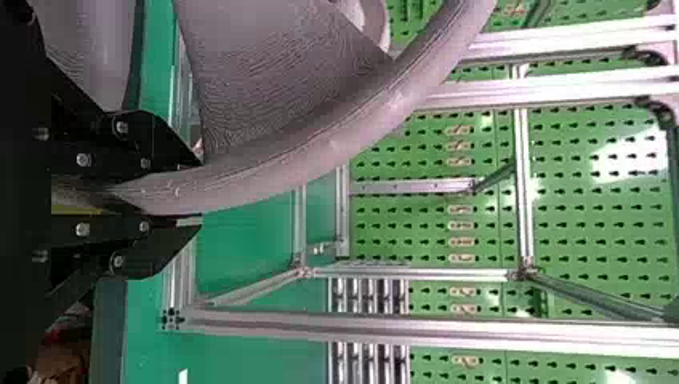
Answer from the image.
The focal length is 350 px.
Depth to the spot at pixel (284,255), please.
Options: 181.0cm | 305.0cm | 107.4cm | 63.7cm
63.7cm
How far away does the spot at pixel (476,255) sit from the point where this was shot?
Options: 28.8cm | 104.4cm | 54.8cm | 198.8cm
104.4cm
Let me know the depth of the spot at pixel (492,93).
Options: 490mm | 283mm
283mm
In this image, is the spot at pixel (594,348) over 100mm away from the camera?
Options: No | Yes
Yes
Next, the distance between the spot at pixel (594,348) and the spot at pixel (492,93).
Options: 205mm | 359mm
205mm
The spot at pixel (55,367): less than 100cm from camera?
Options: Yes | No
Yes
